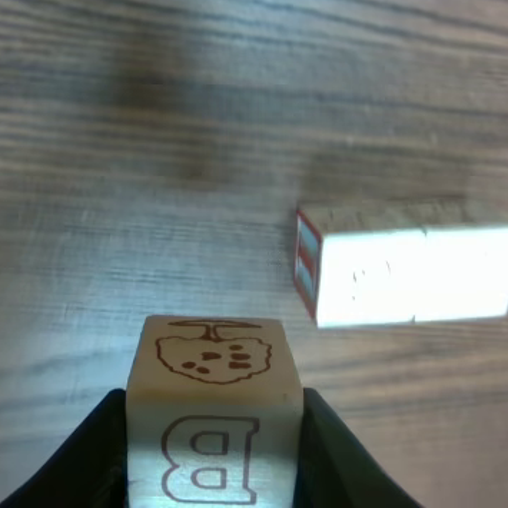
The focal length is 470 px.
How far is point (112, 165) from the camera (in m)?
0.15
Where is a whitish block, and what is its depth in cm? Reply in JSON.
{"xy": [404, 262], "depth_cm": 13.5}
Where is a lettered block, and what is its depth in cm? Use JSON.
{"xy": [212, 392], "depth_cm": 8.2}
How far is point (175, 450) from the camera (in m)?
0.08
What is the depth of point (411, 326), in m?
0.18
